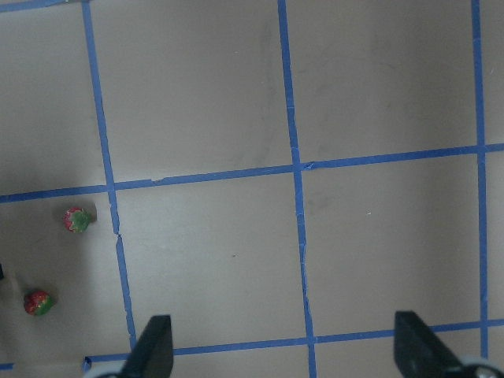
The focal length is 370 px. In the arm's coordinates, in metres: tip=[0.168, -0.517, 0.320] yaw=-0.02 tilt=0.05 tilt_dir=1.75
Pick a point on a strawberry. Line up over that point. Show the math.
Strawberry: at (77, 218)
Where the gripper would land: (267, 219)
Gap right in the image ~ -0.239 m
Gap up in the image ~ 0.011 m
Image right, in the arm's axes = (cos(yaw), sin(yaw)) = (cos(-0.02), sin(-0.02)) = (1.000, -0.020)
Image up, in the arm's axes = (-sin(yaw), cos(yaw)) = (0.020, 1.000)
Move = gap right * image right + gap up * image up = -0.239 * (1.000, -0.020) + 0.011 * (0.020, 1.000) = (-0.239, 0.016) m
Goal = tip + move = (0.168, -0.517) + (-0.239, 0.016) = (-0.071, -0.501) m
Length of the move = sqrt((-0.239)**2 + 0.016**2) = 0.240 m
Already lined up (within 0.02 m)? 0.240 >= 0.02, so no
